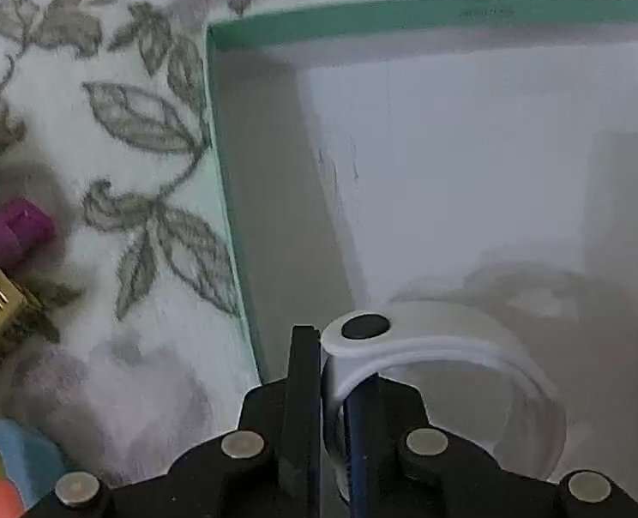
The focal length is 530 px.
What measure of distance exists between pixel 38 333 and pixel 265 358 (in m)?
0.08

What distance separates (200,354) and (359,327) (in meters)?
0.07

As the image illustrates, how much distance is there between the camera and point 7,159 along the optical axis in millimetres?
178

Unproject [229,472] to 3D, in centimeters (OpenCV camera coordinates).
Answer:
(-1.4, 3.3, 7.6)

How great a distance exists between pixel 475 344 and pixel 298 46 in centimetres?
13.9

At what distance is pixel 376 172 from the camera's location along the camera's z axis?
7.17 inches

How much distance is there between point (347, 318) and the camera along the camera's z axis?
4.32 inches

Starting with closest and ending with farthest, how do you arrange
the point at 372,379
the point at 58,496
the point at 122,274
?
the point at 58,496, the point at 372,379, the point at 122,274

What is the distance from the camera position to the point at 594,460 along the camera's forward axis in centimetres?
14.7

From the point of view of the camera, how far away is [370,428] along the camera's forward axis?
8.9cm

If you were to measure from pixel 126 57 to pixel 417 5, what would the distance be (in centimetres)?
12.1

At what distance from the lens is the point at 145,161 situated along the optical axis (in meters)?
0.18

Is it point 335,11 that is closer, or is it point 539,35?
point 335,11

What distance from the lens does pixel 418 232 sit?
0.17m

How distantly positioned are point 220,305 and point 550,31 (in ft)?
0.60

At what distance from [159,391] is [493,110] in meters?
0.16

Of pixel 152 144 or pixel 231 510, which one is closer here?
pixel 231 510

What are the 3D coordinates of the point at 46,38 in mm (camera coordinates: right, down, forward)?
(-125, -98, 202)

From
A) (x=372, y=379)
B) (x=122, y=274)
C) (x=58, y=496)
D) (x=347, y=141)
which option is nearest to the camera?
(x=58, y=496)

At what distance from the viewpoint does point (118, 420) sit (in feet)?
0.48

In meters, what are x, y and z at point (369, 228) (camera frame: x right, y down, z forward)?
(0.017, -0.010, 0.174)

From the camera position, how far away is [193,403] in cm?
15.1

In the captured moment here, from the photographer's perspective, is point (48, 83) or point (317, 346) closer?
point (317, 346)
